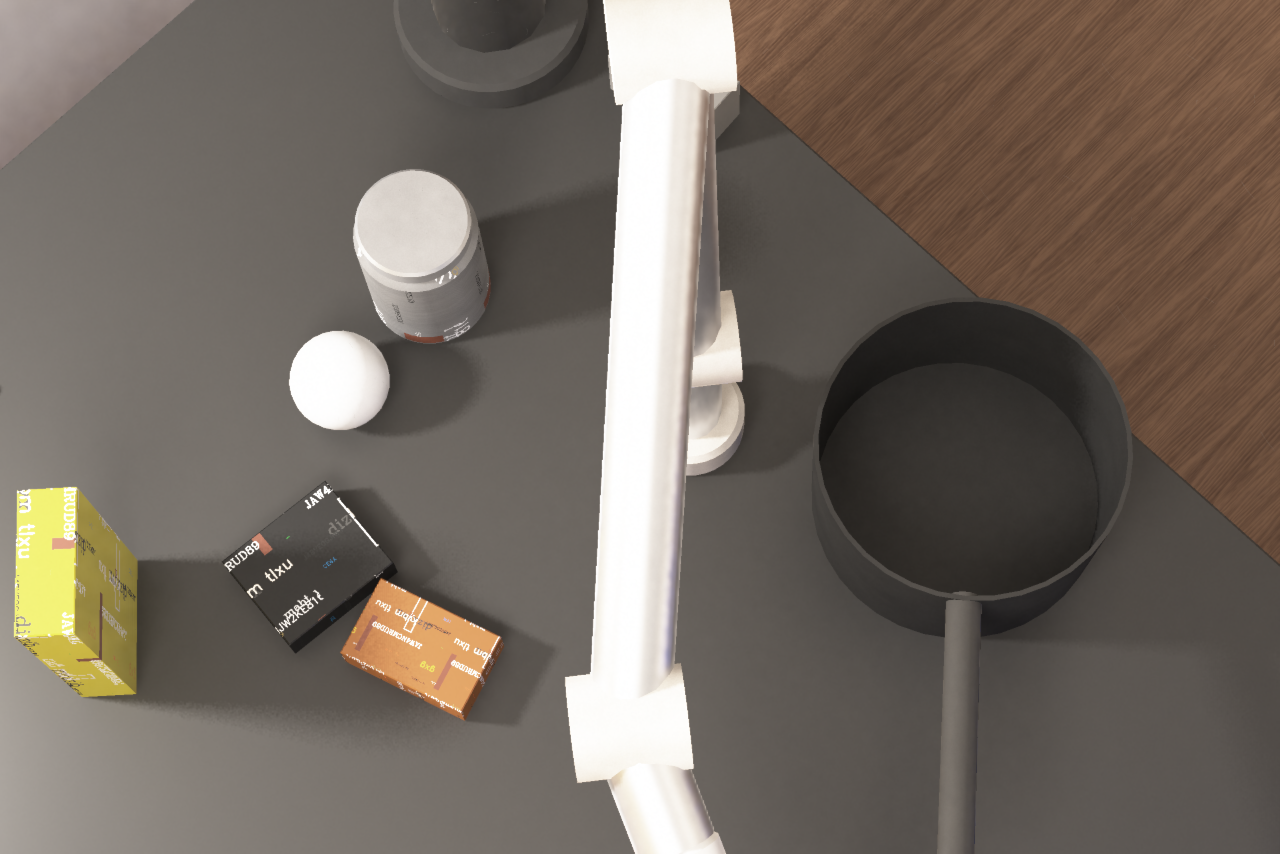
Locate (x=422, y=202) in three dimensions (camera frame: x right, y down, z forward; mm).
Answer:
(-141, -145, 1666)

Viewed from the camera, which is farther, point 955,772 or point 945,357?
point 945,357

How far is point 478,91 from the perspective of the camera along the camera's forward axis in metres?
1.793

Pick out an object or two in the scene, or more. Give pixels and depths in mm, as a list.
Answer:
- pot (967, 489): 1724 mm

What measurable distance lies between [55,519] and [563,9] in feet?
1.717

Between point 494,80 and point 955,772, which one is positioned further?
point 494,80

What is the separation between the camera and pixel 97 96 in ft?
6.015

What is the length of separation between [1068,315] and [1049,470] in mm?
743

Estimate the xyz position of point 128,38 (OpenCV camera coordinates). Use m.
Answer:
(-0.425, -0.323, 2.138)

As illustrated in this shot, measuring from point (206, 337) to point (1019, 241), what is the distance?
0.967 metres

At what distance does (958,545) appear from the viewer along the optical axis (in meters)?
1.712

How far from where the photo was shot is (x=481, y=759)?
1681 mm

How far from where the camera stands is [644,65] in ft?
4.206

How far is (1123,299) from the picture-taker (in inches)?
96.42

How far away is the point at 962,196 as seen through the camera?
248.5cm

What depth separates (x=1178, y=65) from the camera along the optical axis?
2.522m

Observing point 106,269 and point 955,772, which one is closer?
point 955,772

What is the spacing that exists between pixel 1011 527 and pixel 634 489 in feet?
1.534
